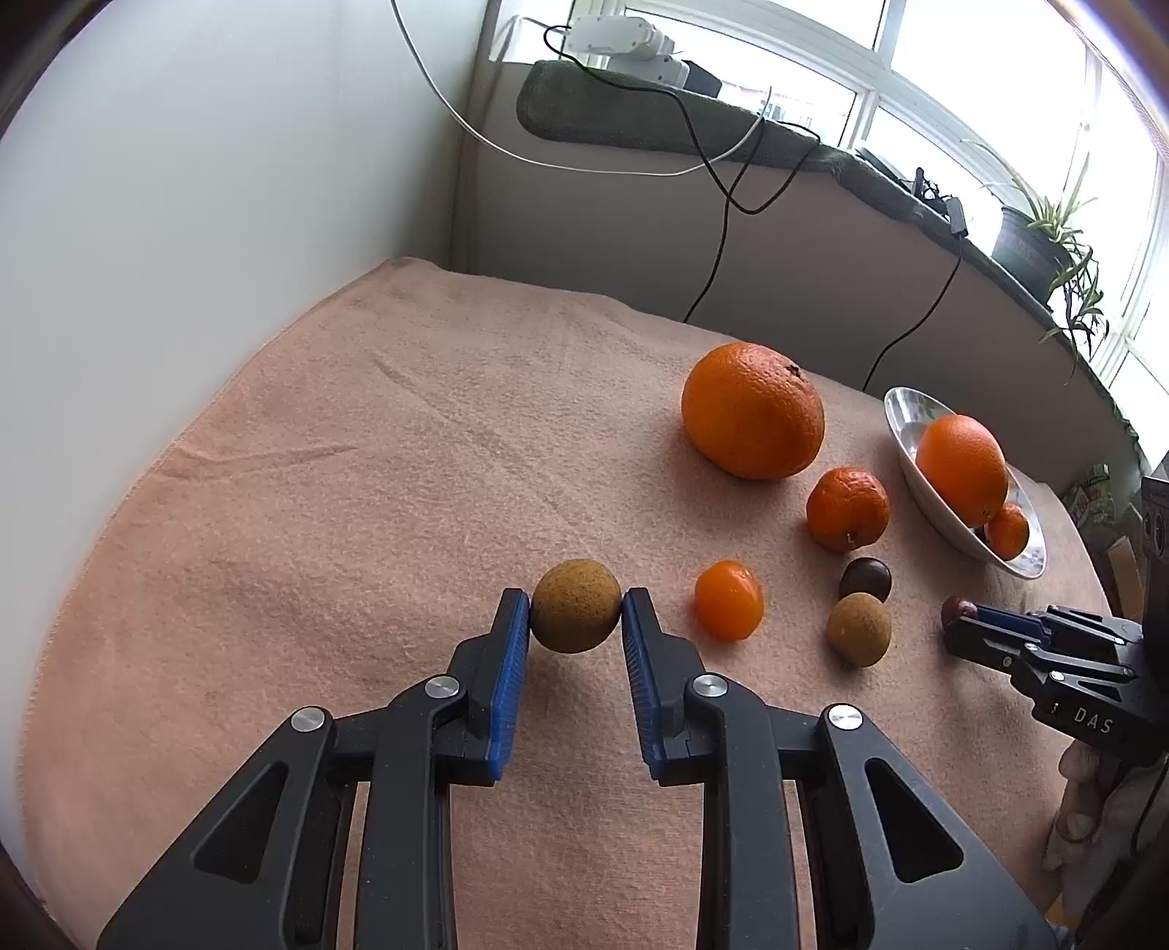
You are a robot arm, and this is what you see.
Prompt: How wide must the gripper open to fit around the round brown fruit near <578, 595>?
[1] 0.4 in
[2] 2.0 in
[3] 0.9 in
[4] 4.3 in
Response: 3

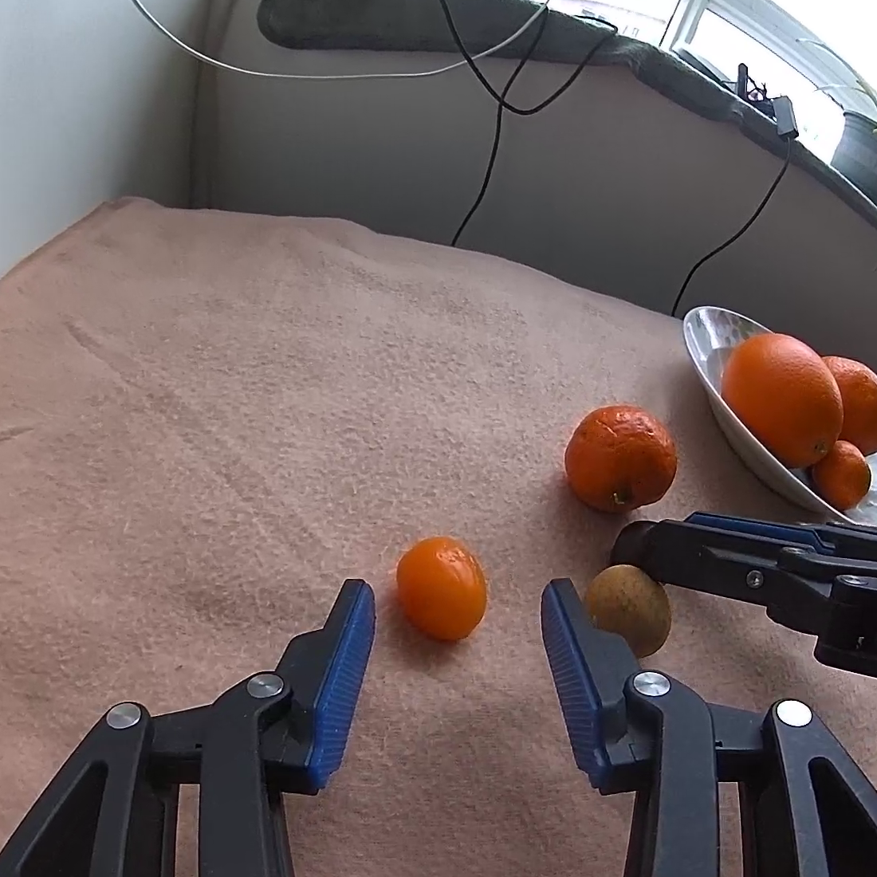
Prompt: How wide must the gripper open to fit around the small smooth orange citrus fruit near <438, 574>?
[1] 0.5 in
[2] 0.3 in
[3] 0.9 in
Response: 3

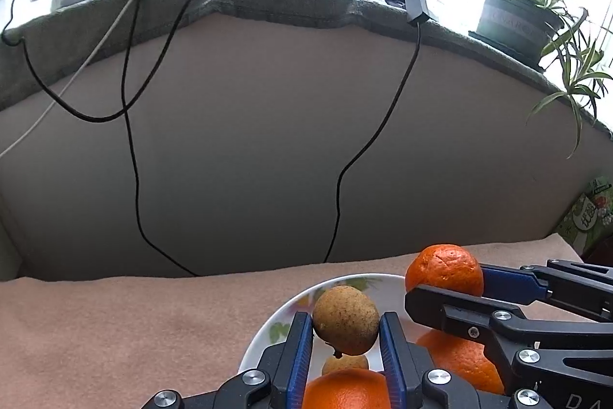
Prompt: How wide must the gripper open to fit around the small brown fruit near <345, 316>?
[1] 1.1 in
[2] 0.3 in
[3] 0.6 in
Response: 1

